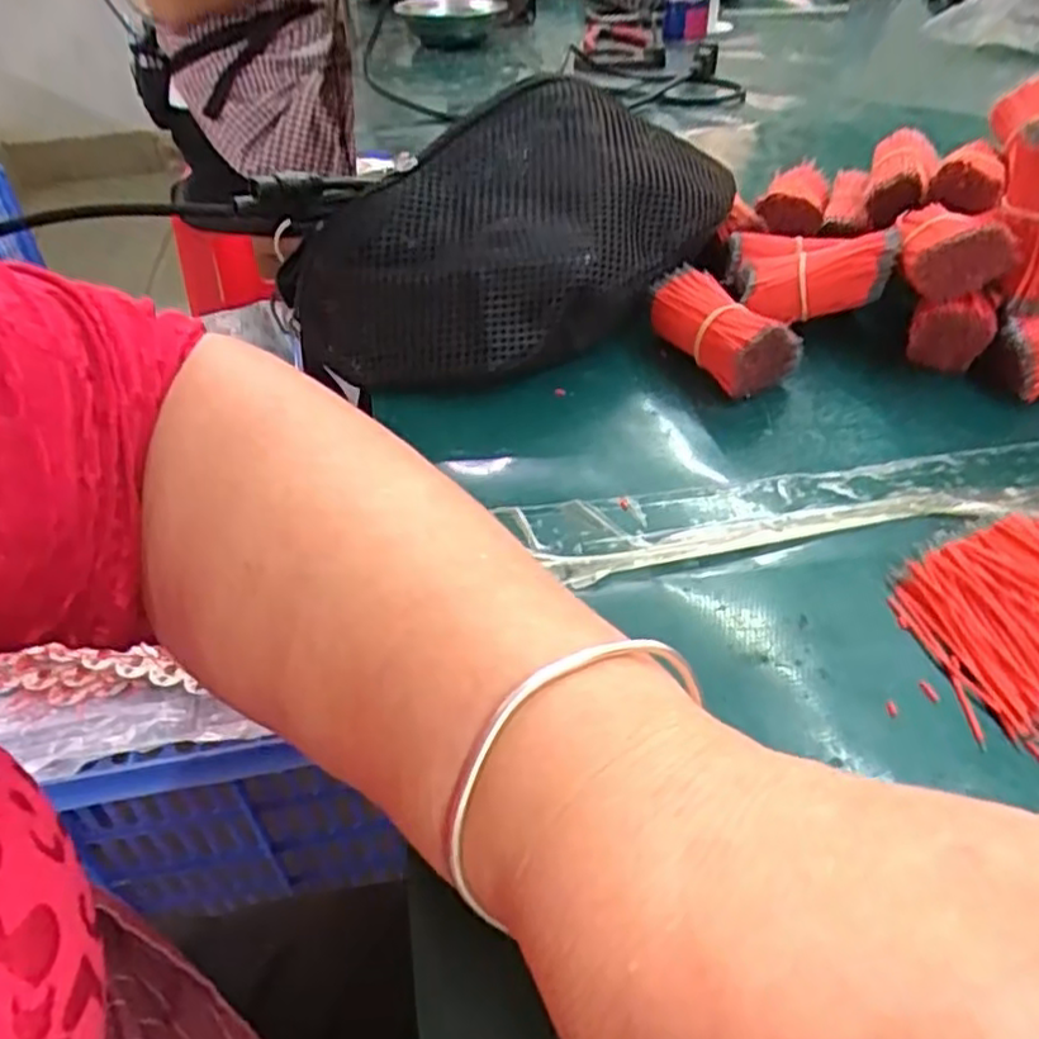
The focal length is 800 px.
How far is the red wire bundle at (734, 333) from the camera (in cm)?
37.8
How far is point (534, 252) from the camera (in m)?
0.351
